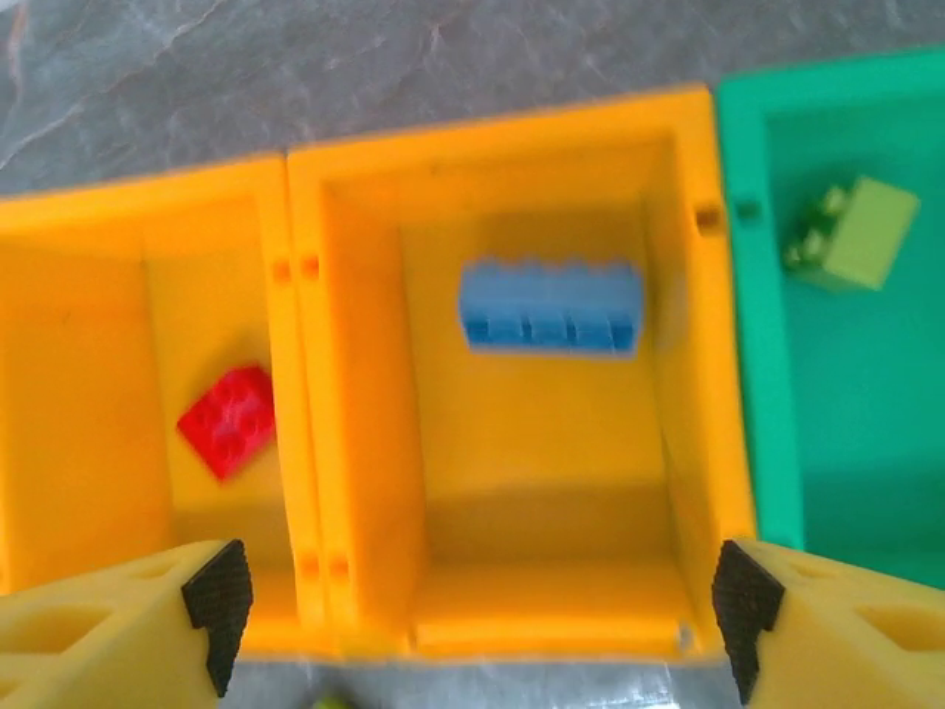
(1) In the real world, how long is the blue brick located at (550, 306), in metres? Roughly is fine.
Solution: 0.06 meters
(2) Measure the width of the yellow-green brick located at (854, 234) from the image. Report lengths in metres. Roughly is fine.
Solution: 0.02 meters
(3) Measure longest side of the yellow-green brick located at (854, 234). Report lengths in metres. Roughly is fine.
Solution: 0.03 meters
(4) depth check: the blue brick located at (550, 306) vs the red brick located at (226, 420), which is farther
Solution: The red brick
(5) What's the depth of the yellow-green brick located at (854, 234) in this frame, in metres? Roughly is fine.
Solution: 0.18 meters
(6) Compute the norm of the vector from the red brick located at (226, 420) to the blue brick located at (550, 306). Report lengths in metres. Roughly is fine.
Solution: 0.14 meters
